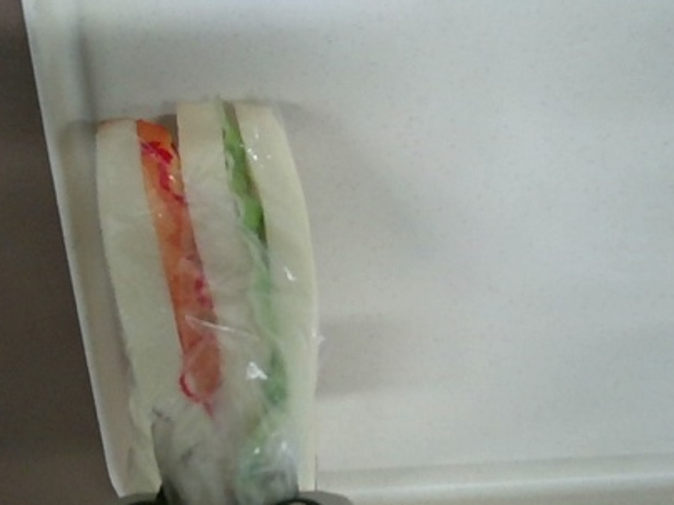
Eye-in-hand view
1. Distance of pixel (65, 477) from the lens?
About 24.3cm from the camera.
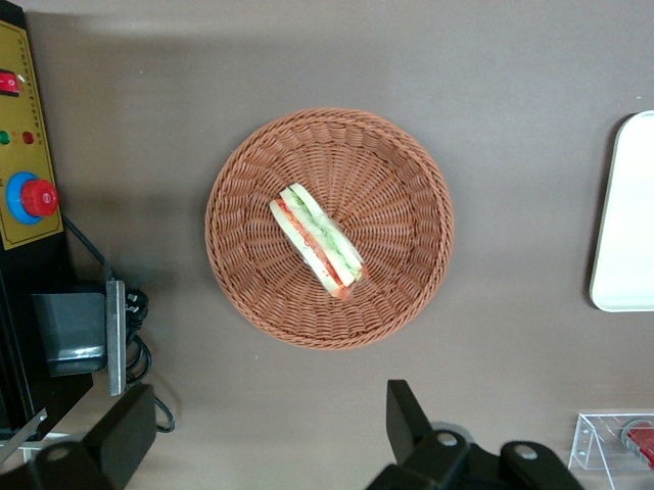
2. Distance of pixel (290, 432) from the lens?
About 60.5cm from the camera.
